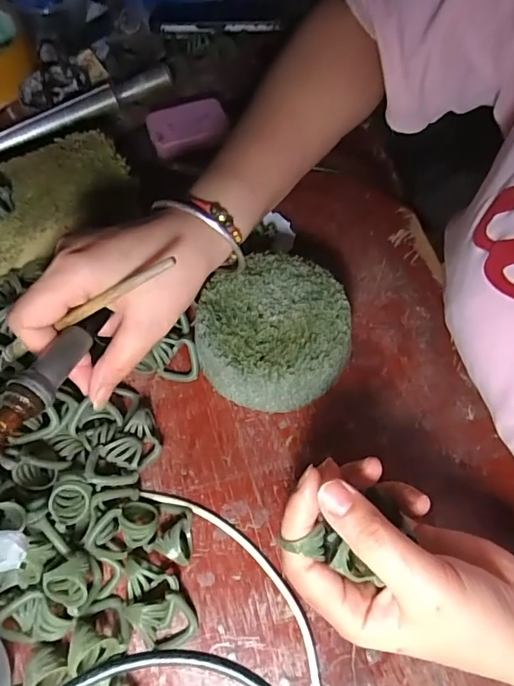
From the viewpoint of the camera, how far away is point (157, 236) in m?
0.262

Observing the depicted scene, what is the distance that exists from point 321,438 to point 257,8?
53.1cm

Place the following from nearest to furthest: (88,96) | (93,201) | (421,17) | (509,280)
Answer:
(509,280) < (421,17) < (93,201) < (88,96)

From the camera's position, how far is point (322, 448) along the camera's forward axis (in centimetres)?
32.3

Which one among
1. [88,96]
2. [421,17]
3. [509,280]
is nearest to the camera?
[509,280]

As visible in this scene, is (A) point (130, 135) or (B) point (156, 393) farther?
(A) point (130, 135)

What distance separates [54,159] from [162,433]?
238 millimetres

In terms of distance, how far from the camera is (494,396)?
257 millimetres

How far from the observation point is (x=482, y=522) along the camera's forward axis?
30.7cm

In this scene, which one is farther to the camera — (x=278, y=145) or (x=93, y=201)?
(x=93, y=201)

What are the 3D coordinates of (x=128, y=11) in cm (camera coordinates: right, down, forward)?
(-13.7, -35.2, 51.9)

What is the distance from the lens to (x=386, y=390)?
0.335m

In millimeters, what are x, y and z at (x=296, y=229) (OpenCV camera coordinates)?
(33, -95, 404)

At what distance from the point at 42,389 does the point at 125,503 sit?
94mm

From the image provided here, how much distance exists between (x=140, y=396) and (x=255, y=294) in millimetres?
109

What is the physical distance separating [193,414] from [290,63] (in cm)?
23.8

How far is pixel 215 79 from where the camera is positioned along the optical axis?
498mm

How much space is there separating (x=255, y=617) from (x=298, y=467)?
0.092 m

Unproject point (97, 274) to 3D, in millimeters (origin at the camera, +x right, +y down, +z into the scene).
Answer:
(-85, -36, 252)

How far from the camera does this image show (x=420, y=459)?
319mm

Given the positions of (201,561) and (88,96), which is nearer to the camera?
(201,561)

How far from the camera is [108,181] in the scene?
0.375 meters

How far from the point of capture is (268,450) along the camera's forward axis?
31.7 centimetres
